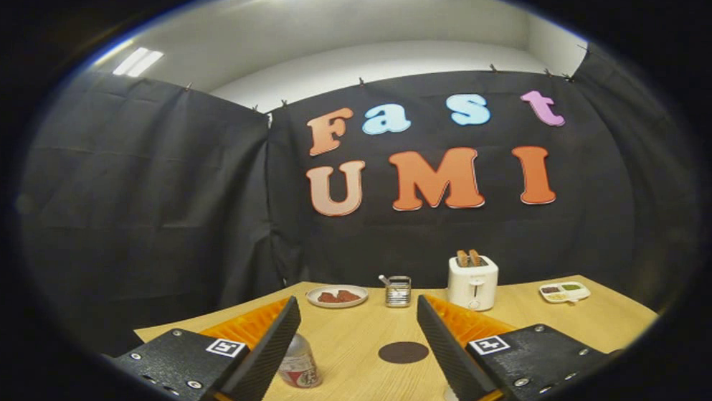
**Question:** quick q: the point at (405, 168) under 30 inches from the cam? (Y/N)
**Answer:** N.

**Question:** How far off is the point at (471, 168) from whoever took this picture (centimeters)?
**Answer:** 82.7 centimeters.

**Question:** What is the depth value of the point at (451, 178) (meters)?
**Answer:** 0.861 meters.

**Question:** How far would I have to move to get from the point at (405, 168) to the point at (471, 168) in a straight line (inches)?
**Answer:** 10.6 inches.

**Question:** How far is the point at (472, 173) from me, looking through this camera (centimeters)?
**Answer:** 82.5 centimeters.

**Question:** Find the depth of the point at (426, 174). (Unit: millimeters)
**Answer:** 905 millimeters.

